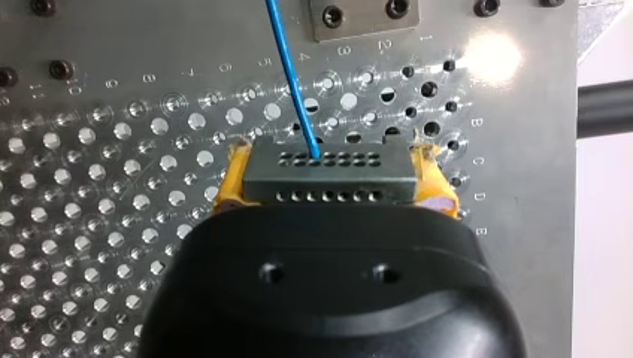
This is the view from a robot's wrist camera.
**Question:** depth from camera for the grey connector located at column 329, row 179
No need to be exact. Use a full sentence.
**Answer:** In camera coordinates, the grey connector located at column 329, row 179 has a depth of 12 centimeters.

**Question:** Less than 60 centimeters from the camera: is that where pixel column 70, row 272 is? Answer yes or no.
**Answer:** Yes.

**Question:** Are the camera and pixel column 61, row 311 separated by more than 49 centimeters? Answer yes or no.
**Answer:** No.

**Question:** Which is the more faraway one, pixel column 474, row 270 or pixel column 305, row 38? Use a full sentence.
**Answer:** Between pixel column 474, row 270 and pixel column 305, row 38, the one lying at greater depth is pixel column 305, row 38.

**Question:** Depth ordering question: pixel column 418, row 324 in front of pixel column 233, row 217 relative to the camera? Answer yes or no.
**Answer:** Yes.

**Question:** Give the depth of pixel column 338, row 328 relative to the camera. No need to be exact. Use a full sentence.
**Answer:** Pixel column 338, row 328 is at a depth of 7 centimeters.

**Question:** How far off is pixel column 305, row 38 from the grey connector located at column 329, row 179? No need to be exact. Use a full sentence.
**Answer:** Taking depth into account, the grey connector located at column 329, row 179 and pixel column 305, row 38 are 13 centimeters apart.

